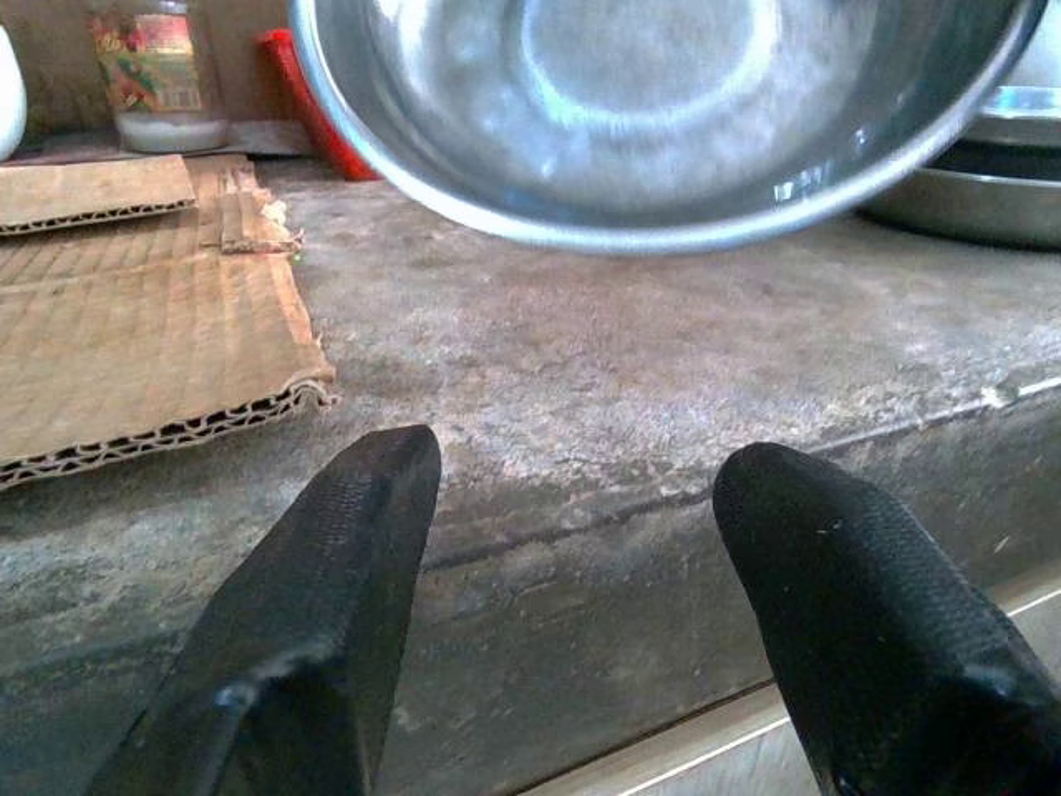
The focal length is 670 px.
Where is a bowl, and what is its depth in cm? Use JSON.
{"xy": [665, 116], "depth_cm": 17.1}
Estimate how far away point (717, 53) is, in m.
0.17
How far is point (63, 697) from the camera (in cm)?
10.0
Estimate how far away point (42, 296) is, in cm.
21.1
